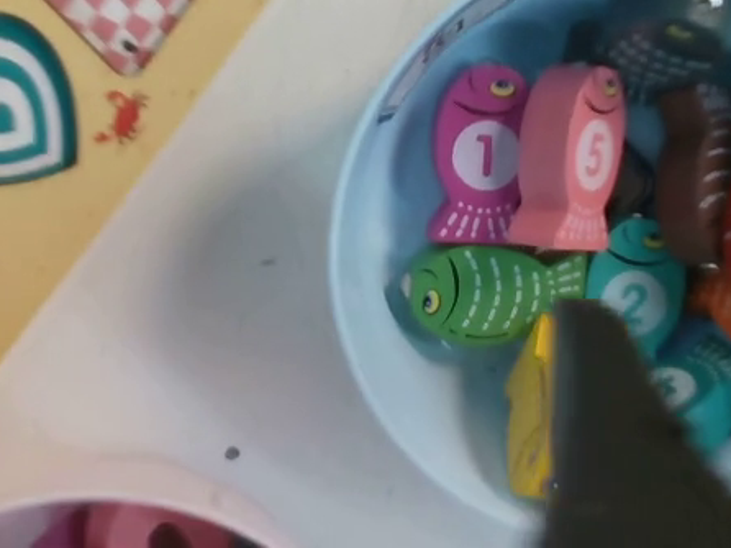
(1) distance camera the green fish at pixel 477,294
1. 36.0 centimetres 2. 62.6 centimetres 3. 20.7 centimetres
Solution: 3
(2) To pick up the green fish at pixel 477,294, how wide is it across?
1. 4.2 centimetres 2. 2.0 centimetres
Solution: 2
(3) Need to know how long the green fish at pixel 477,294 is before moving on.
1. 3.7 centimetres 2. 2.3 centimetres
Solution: 1
